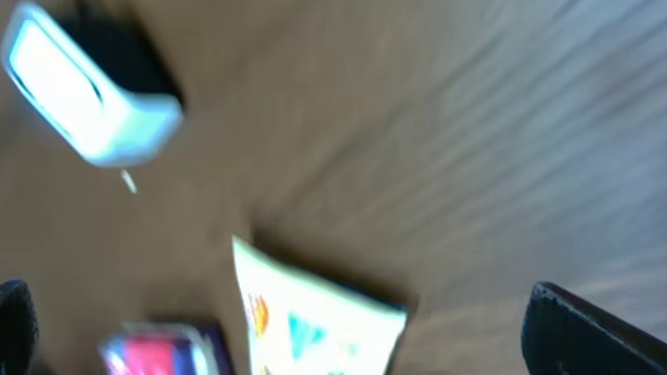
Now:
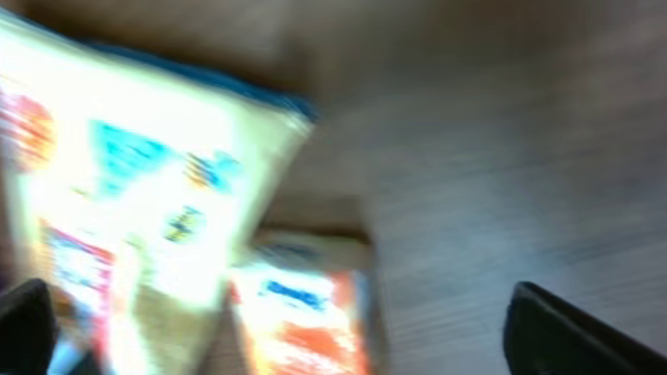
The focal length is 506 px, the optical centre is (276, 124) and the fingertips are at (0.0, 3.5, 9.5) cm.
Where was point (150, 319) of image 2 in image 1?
out of view
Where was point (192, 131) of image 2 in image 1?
[341, 322]
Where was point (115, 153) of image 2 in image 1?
[301, 332]
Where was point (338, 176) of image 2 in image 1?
[435, 356]
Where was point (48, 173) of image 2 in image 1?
[269, 337]
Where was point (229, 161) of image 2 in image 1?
[361, 341]
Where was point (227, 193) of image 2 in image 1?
[362, 360]
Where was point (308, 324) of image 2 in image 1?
out of view
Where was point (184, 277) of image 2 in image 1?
out of view
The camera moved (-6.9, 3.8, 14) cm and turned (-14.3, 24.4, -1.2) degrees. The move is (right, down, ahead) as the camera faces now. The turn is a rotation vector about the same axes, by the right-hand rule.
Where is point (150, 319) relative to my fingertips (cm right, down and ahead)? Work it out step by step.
In image 1: out of view, so can't triangulate
Estimated depth ≈ 21.7 cm
Right of the camera = (x - centre x) × depth / focal length = (150 - 276) × 21.7 / 506 = -5.4 cm
Down from the camera = (y - centre y) × depth / focal length = (319 - 124) × 21.7 / 506 = 8.4 cm
Offset = (right, down, depth) - fingertips = (-5.4, 8.4, 21.7) - (0.0, 3.5, 9.5) = (-5.4, 4.9, 12.2) cm
Between the fingers? no
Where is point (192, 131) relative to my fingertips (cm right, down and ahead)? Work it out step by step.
In image 1: (341, 322)
Lens distortion: small
Corrected for the turn = (341, 322) rotated by (14.3, -24.4, 1.2) degrees = (119, 189)
Parallax in x = 119 - 192 = -73 px
Pixels from centre = 119 - 276 = -157 px
Depth = (focal length × move right - pixels from centre × move ahead) / parallax = (506 × (-6.9) - (-157) × 14) / (-73) = (-3491.4 - (-2198)) / (-73) = -1293.4 / (-73) = 17.7 cm
Right of the camera = (x - centre x) × depth / focal length = (192 - 276) × 17.7 / 506 = -2.9 cm
Down from the camera = (y - centre y) × depth / focal length = (131 - 124) × 17.7 / 506 = 0.2 cm
Offset = (right, down, depth) - fingertips = (-2.9, 0.2, 17.7) - (0.0, 3.5, 9.5) = (-2.9, -3.3, 8.2) cm
Between the fingers? no
